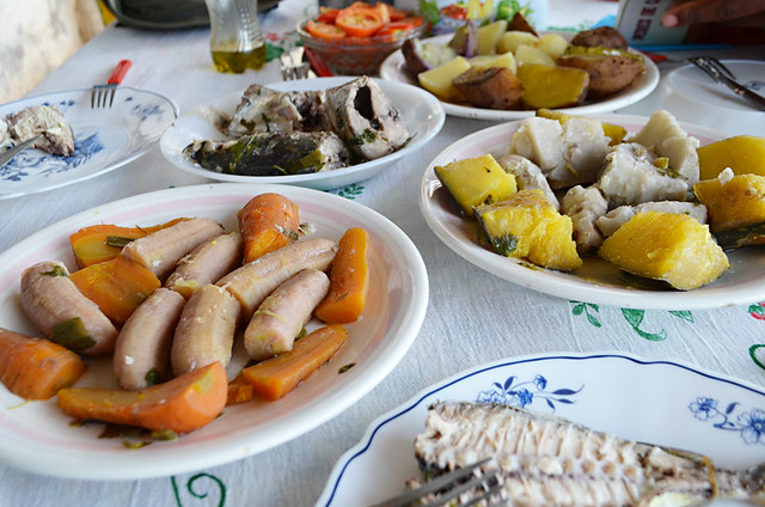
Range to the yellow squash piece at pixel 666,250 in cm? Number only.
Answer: 44.7
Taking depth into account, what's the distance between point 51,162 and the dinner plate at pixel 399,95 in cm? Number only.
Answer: 33.1
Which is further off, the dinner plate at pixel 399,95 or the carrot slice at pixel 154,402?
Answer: dinner plate
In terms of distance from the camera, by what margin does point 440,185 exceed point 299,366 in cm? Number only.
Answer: 14.2
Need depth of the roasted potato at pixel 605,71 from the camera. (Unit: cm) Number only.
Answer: 70.9
